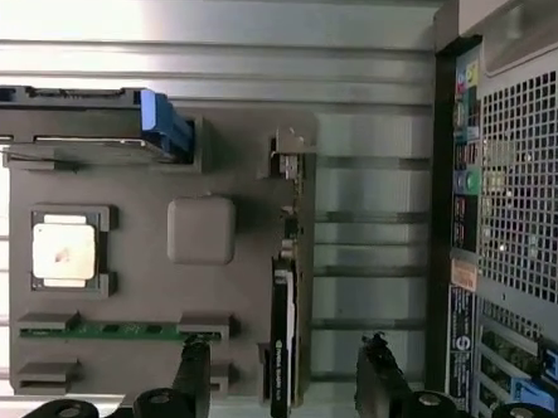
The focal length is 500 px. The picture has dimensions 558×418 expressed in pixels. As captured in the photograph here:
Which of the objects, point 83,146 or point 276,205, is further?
point 276,205

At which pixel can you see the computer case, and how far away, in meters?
(547, 202), 0.245 meters

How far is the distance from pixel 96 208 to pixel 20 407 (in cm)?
16.2

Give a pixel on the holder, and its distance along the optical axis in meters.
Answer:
(238, 290), 0.359 meters

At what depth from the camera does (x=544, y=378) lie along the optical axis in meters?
0.242

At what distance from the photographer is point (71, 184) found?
346mm

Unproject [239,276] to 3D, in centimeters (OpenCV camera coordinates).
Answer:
(-2.9, 4.9, 35.9)

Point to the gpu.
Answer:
(285, 334)

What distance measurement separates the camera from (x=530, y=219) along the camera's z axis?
0.258 metres

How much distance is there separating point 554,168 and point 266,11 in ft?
0.725

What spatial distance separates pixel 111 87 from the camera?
354 millimetres

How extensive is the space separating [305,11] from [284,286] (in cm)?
20.2

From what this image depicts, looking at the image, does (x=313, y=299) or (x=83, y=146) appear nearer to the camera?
(x=83, y=146)

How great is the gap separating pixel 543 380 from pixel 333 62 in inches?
9.49

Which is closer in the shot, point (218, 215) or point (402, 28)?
point (218, 215)

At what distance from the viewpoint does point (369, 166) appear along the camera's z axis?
367mm

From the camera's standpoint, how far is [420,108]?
36.7cm

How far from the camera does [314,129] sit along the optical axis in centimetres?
35.9

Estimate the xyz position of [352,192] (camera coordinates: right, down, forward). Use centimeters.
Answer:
(5.3, -1.3, 36.7)

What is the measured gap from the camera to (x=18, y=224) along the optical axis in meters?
0.345
